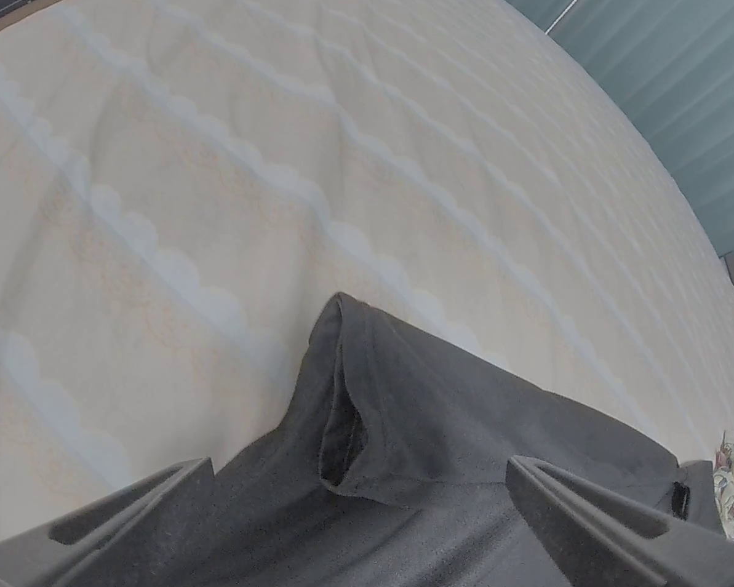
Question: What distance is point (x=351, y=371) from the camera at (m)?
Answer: Approximately 0.135 m.

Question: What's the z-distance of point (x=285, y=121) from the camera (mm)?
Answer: Approximately 184 mm.

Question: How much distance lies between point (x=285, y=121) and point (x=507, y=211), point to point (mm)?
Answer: Approximately 174 mm.

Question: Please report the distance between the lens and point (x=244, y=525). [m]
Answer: Approximately 0.098 m.

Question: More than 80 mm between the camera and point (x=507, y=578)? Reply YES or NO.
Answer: YES.

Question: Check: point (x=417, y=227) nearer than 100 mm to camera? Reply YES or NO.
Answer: NO.

